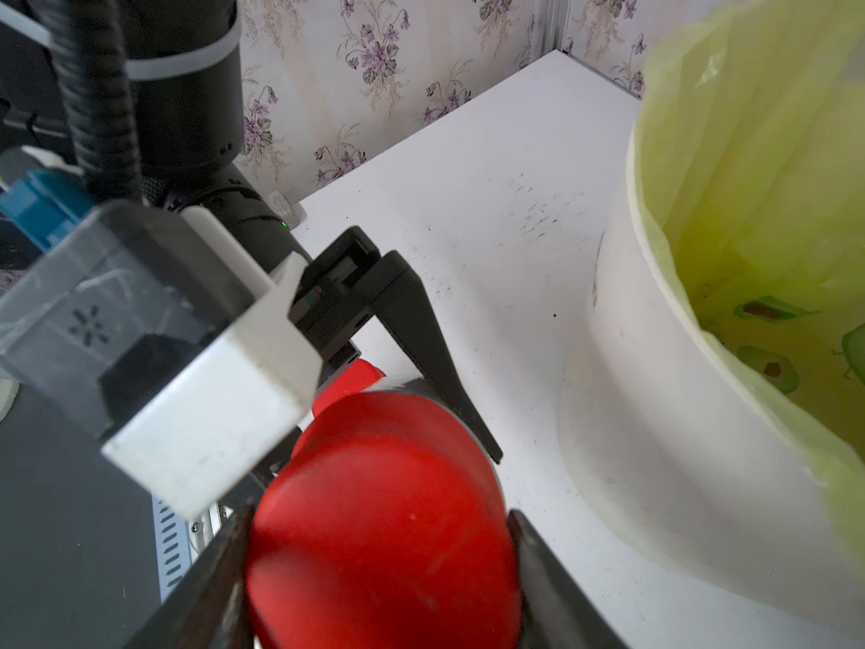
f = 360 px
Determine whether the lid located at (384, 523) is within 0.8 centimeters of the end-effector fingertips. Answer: no
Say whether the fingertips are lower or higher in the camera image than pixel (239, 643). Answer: In the camera image, the fingertips appear higher than pixel (239, 643).
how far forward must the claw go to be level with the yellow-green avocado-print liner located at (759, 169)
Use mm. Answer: Close to 180 millimeters.
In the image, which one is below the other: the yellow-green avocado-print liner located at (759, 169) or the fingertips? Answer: In the image, the fingertips are below the yellow-green avocado-print liner located at (759, 169).
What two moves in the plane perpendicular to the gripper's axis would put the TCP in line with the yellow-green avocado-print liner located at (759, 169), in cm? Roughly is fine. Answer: It's 23 centimeters to the right and 7 centimeters up in the gripper's frame.
